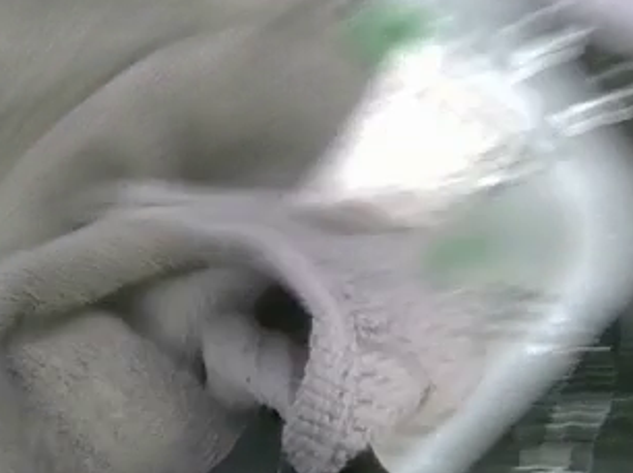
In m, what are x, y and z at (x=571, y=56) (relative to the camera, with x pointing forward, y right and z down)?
(0.460, 0.143, -0.100)

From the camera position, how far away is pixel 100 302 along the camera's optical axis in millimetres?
165

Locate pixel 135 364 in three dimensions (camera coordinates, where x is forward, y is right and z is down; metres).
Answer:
(0.156, -0.035, 0.025)

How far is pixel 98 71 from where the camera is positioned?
0.290 meters

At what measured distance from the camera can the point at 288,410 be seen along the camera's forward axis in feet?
0.403

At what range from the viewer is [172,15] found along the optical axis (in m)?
0.304

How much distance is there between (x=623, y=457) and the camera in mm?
430

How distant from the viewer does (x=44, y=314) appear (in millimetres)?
162

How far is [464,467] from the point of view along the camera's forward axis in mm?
410

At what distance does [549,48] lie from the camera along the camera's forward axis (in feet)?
1.502

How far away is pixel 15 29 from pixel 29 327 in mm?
164

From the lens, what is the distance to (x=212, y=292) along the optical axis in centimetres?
16.3

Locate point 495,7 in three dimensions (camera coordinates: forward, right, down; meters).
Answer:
(0.452, 0.098, -0.125)

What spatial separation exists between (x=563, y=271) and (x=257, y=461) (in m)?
0.254
